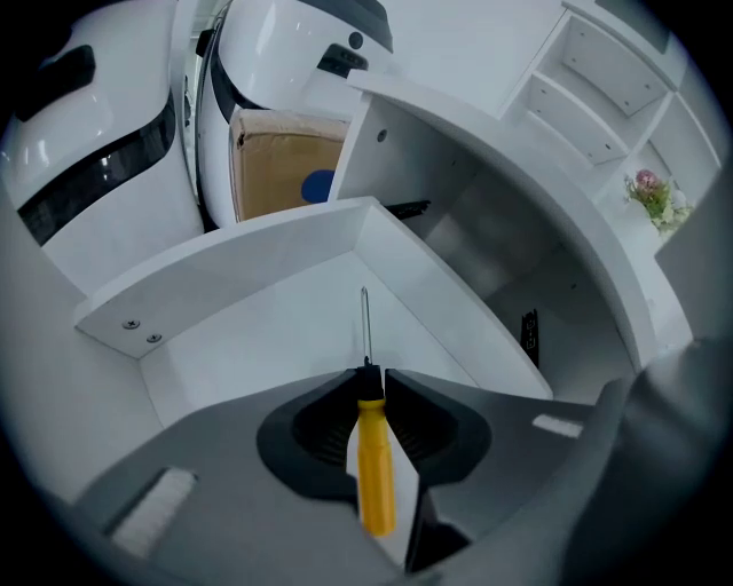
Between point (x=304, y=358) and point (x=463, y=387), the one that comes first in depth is point (x=463, y=387).
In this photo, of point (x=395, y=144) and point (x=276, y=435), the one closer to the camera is point (x=276, y=435).
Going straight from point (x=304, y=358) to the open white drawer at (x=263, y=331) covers 4.7 centimetres.
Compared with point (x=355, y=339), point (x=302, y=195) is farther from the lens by 7.9 centimetres.
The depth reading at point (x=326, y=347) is 16.5 centimetres.
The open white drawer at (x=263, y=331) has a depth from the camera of 14.9 centimetres.
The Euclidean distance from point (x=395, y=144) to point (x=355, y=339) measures 22.9 centimetres.
